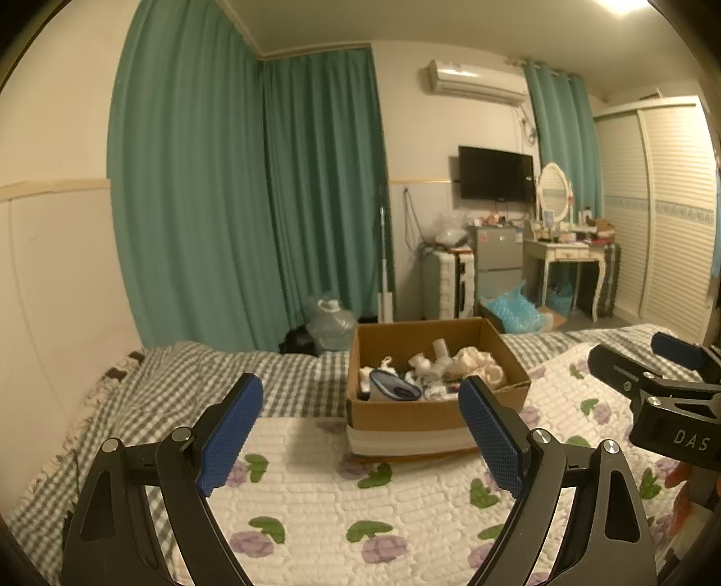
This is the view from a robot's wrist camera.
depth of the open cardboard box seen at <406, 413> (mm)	244
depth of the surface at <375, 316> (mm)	2182
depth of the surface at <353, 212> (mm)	1984
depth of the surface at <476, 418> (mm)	89
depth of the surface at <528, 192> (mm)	1794
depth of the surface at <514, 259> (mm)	1678
